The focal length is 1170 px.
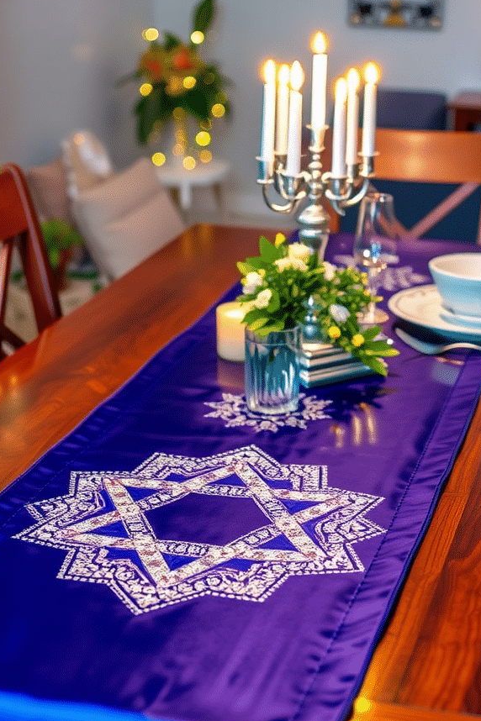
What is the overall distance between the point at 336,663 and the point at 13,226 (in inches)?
50.1

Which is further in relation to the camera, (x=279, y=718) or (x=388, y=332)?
(x=388, y=332)

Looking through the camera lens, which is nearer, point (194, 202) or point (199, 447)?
point (199, 447)

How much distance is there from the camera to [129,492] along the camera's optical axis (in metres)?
1.31

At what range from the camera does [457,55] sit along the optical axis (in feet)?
18.6

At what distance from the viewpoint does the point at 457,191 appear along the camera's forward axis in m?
2.66

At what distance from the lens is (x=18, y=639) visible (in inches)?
40.4

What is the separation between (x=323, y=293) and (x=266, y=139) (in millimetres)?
286

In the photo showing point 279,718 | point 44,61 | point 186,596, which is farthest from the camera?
point 44,61

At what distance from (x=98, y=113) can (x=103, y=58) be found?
254mm

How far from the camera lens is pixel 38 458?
1402 mm

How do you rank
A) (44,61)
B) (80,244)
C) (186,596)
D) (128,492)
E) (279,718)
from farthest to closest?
(44,61) > (80,244) > (128,492) > (186,596) > (279,718)

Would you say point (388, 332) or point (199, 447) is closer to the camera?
point (199, 447)

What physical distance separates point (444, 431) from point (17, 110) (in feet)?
11.2

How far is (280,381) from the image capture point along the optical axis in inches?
60.0

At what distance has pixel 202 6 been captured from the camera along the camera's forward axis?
569cm

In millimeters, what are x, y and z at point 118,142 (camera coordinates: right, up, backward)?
(-590, 1059, -5670)

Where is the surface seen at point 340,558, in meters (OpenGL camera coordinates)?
(0.10, -0.20, -1.17)

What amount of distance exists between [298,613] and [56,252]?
9.21ft

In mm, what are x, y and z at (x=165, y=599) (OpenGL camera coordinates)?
(-70, -223, -1095)

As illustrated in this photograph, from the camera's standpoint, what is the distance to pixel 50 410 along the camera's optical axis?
1552mm

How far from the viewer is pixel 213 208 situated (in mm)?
6162

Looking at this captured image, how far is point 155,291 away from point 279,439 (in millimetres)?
692
